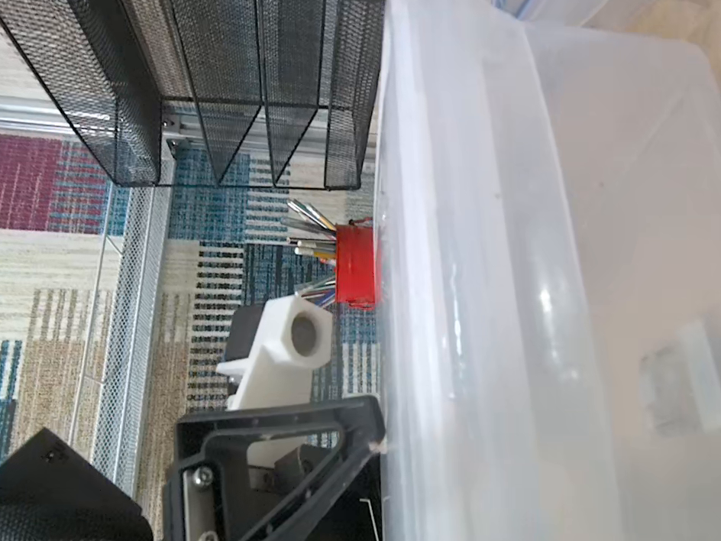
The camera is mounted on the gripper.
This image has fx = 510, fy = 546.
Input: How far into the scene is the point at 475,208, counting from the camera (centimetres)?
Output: 10.4 cm, roughly.
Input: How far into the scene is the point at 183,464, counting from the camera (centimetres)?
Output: 21.8 cm, roughly.
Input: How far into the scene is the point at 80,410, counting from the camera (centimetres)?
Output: 74.5 cm, roughly.
